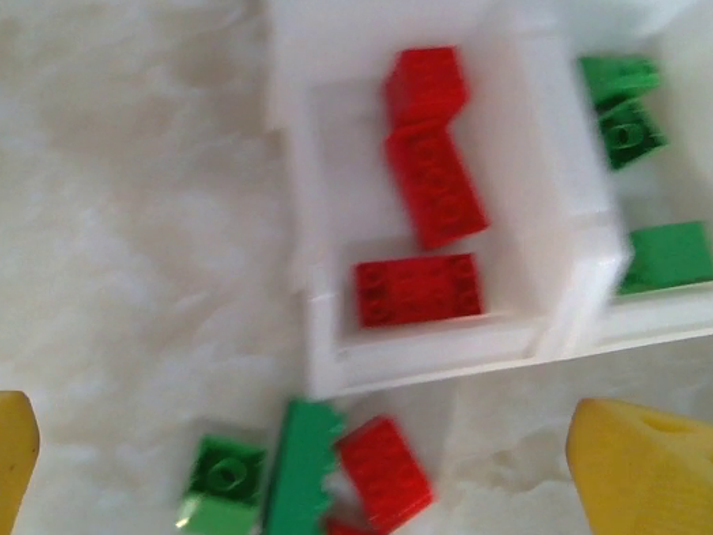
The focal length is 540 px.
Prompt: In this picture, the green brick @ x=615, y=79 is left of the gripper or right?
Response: Right

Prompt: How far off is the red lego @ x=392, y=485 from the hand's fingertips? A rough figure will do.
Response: About 7 inches

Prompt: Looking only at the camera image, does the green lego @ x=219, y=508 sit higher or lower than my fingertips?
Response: Lower

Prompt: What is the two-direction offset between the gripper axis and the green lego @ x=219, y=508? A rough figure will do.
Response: Left: 1 inch; down: 5 inches

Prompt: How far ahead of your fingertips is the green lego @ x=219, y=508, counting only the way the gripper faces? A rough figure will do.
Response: About 3 inches

